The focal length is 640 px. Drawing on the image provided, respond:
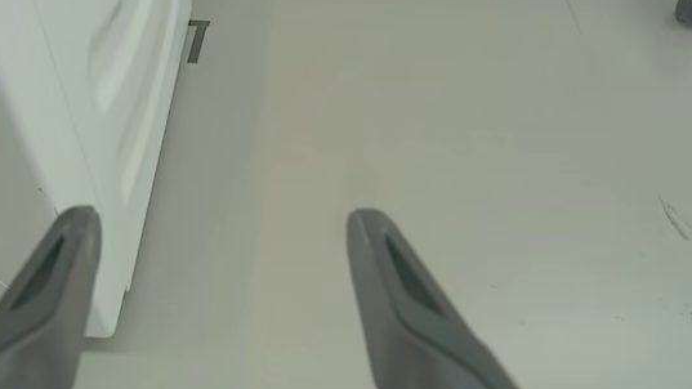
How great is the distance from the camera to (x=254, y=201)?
0.600 meters

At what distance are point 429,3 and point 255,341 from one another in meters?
0.516

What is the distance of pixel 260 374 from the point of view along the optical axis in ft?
1.591

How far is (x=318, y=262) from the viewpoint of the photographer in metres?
0.564

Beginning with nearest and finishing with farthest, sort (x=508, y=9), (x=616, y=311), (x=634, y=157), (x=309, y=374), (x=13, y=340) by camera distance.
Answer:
1. (x=13, y=340)
2. (x=309, y=374)
3. (x=616, y=311)
4. (x=634, y=157)
5. (x=508, y=9)

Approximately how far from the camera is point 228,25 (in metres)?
0.779

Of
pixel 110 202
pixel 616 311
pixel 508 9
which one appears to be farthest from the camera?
pixel 508 9

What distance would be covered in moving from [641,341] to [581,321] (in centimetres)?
4.4

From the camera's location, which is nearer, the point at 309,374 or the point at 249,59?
the point at 309,374

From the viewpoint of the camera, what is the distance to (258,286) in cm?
53.7

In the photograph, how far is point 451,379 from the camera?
8.1 centimetres

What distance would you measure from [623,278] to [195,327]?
0.360 metres

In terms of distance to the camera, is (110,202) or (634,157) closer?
(110,202)

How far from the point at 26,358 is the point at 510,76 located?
730mm

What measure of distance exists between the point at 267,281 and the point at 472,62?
374 mm

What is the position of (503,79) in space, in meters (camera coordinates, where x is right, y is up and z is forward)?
(0.162, 0.127, 0.748)

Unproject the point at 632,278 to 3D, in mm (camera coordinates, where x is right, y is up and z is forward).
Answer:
(230, -70, 588)

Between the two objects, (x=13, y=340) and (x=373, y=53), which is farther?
(x=373, y=53)

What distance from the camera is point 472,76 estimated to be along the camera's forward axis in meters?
0.748

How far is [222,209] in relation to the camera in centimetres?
58.9

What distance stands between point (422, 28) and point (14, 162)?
0.592 metres

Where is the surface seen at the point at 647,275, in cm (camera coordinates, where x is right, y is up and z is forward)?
(24.4, -6.7, 59.3)

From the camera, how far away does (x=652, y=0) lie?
34.15 inches
